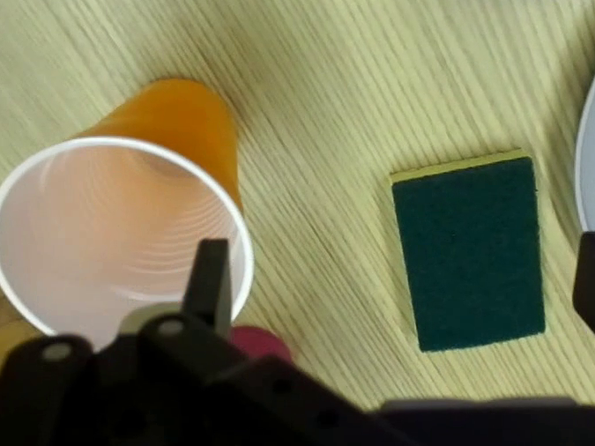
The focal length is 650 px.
1. The spot at pixel [56, 220] vs the spot at pixel [347, 190], which is nearer the lens?
the spot at pixel [56, 220]
2. Tell me which of the spot at pixel [39, 206] and the spot at pixel [185, 216] sits nearer to the lens.
the spot at pixel [39, 206]
3. distance from camera to the spot at pixel [411, 432]?
approx. 0.092 metres
